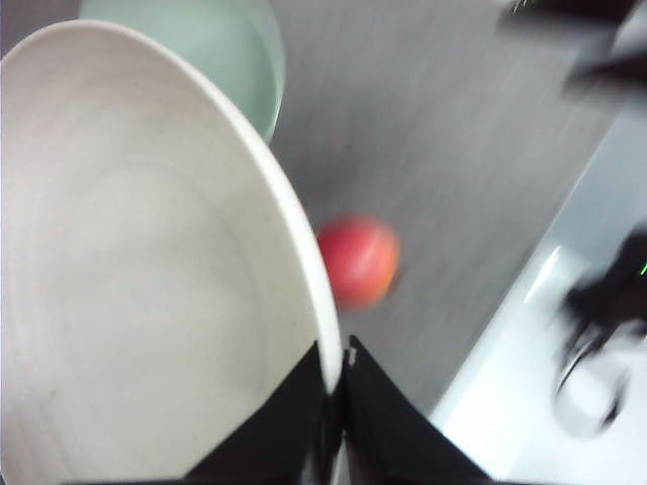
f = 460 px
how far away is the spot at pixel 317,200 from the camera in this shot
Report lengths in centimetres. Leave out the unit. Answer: 49.3
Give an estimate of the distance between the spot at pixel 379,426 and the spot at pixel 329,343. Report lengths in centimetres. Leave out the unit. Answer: 2.1
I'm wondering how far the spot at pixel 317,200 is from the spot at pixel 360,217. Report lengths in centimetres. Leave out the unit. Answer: 5.0
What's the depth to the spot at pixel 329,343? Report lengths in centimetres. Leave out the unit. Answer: 9.6
